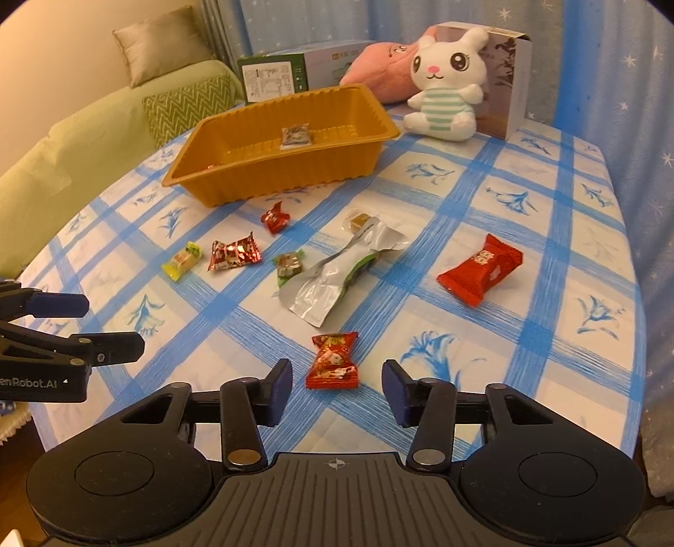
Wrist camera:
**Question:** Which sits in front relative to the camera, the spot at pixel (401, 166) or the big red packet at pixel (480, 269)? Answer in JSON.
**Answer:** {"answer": "big red packet at pixel (480, 269)"}

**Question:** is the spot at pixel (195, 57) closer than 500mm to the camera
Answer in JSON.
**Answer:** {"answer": false}

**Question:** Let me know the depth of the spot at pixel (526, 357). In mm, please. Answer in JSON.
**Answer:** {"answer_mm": 199}

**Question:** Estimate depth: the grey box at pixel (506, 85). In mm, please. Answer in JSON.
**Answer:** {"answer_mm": 351}

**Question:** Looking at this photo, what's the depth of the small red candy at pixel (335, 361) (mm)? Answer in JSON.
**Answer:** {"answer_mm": 198}

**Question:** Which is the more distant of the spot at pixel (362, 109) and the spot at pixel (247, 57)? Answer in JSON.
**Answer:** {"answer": "spot at pixel (247, 57)"}

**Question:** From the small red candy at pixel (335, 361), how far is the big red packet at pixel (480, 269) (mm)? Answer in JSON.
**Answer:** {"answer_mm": 130}

